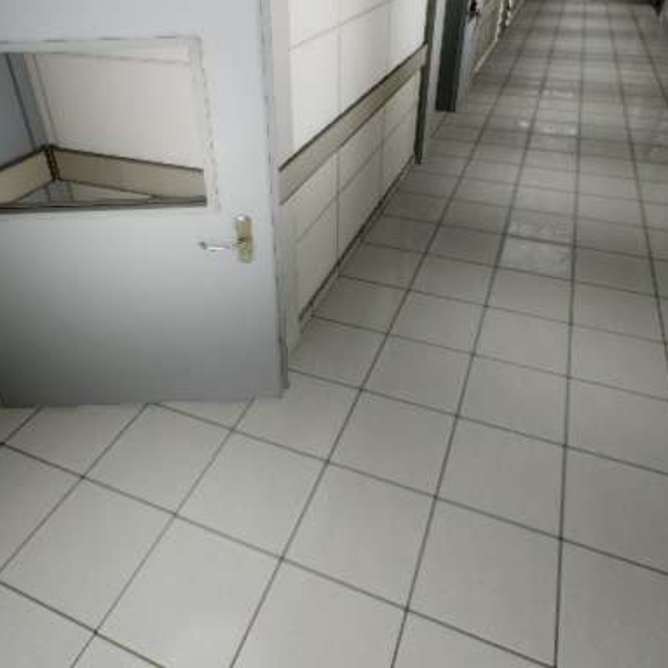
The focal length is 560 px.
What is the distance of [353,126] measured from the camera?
3.31 meters

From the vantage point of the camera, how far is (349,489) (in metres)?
2.55

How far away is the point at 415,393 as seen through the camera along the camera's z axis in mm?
3010

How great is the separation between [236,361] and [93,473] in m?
0.82

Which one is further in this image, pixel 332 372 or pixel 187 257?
pixel 332 372

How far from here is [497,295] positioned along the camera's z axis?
12.2ft

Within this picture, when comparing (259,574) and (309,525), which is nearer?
(259,574)

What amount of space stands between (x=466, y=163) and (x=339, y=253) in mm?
2396

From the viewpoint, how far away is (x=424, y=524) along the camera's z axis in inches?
95.6

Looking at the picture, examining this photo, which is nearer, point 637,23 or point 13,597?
point 13,597

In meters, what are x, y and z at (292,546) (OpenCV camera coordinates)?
(-0.18, 0.84, 2.33)

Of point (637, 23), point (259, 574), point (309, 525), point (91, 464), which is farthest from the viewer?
point (637, 23)

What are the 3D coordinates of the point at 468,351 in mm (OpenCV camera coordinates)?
(760, 84, 3278)

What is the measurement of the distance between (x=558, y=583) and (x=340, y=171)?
2.42 metres

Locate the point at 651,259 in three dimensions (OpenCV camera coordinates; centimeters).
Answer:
(225, -55, 409)

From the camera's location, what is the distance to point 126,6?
5.67 feet

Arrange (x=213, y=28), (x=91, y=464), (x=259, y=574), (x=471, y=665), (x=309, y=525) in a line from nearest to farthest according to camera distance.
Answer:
1. (x=213, y=28)
2. (x=471, y=665)
3. (x=259, y=574)
4. (x=309, y=525)
5. (x=91, y=464)

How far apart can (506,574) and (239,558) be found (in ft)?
3.37

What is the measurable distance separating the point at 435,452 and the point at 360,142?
2.11 metres

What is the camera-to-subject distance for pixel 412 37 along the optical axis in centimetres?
437

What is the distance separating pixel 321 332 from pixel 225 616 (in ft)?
5.48

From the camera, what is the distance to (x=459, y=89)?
6.76 metres

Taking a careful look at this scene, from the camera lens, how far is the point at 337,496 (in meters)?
2.52
